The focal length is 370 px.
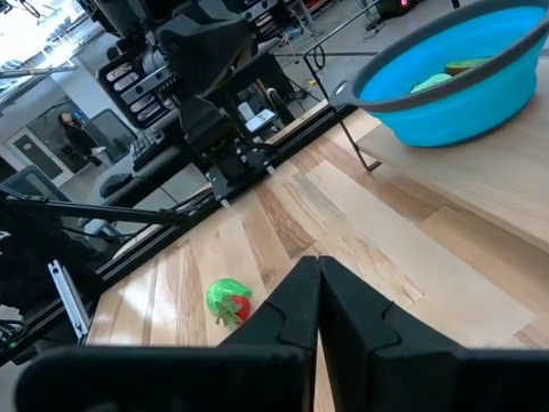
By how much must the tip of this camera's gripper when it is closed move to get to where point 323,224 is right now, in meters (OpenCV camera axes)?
(0.050, 0.005, 0.372)

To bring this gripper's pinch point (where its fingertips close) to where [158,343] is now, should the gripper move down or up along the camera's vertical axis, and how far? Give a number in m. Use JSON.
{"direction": "down", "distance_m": 0.161}

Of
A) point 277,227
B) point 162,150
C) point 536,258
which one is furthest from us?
point 162,150

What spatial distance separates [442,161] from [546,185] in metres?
0.100

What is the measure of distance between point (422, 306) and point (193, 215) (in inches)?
19.98

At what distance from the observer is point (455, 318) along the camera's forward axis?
280 mm

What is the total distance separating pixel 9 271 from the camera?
53.25 inches

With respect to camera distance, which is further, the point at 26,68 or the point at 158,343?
the point at 26,68

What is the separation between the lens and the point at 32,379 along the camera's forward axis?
36 mm

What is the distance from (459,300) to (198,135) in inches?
19.51

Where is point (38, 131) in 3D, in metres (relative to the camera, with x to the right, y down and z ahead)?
(-2.767, -0.878, 4.402)

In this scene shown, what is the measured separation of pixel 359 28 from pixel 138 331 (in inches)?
193.13

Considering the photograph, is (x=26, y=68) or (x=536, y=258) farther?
(x=26, y=68)

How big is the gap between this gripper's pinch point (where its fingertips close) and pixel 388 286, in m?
0.256

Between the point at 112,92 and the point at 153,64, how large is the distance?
48 millimetres

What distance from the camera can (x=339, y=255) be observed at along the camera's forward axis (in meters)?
0.416

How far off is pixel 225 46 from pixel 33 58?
16.630ft

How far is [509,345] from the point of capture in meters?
0.243

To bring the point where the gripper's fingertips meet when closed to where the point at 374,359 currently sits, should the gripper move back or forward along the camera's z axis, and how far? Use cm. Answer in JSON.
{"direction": "back", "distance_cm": 5.1}

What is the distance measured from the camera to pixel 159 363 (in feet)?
0.116

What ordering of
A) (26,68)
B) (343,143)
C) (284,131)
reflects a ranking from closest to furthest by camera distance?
(343,143) → (284,131) → (26,68)

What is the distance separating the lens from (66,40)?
4361 millimetres

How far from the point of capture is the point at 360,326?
65 millimetres

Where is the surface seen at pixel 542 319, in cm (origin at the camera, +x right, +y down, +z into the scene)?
(18.1, 7.7, 24.3)

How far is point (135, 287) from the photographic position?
2.185 ft

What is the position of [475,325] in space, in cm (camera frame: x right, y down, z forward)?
(14.7, 8.8, 26.7)

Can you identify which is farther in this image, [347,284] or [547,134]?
[547,134]
